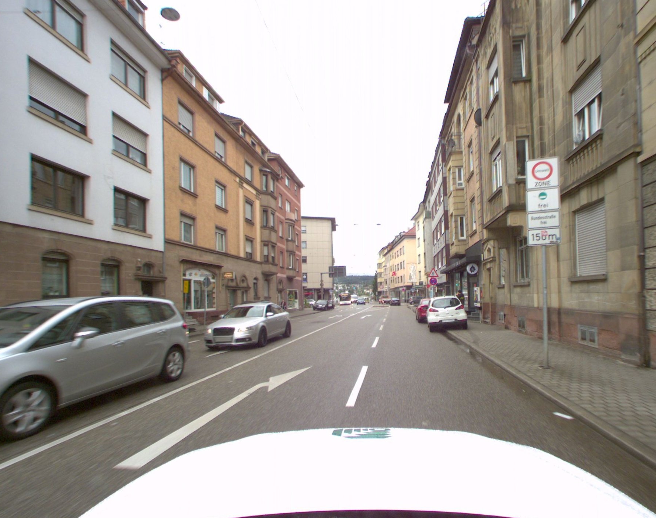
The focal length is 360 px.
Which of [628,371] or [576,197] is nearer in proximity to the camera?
[628,371]

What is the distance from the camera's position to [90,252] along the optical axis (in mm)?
15458

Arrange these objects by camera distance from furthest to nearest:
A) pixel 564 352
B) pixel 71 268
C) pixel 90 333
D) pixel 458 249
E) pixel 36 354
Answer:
pixel 458 249
pixel 71 268
pixel 564 352
pixel 90 333
pixel 36 354

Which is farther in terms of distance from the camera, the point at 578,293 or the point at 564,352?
the point at 578,293

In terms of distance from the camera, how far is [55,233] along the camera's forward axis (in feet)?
45.8

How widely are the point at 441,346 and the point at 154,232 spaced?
15.6m

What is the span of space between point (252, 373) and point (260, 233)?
27.5 metres

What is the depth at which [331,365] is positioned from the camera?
25.9 feet

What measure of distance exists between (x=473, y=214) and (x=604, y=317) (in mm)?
14421

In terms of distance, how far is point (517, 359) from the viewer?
24.8 feet

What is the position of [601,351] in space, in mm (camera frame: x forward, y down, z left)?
(7578, 2092, -6293)

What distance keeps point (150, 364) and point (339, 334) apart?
31.1 feet

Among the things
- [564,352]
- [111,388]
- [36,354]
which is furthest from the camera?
[564,352]

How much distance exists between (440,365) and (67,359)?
6.62 m

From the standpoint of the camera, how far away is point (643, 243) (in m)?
6.37

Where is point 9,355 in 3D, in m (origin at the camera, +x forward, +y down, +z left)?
(4.24, 1.09, 3.57)

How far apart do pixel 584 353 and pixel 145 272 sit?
1892 cm

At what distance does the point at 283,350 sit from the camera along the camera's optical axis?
10.6m

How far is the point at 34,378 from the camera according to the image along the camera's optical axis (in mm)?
4543

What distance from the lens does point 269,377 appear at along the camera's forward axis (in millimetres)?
6898

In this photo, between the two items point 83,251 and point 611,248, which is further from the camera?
point 83,251

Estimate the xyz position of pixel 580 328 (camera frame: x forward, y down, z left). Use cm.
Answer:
(852, 174, -646)

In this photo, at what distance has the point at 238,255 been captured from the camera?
2914 cm
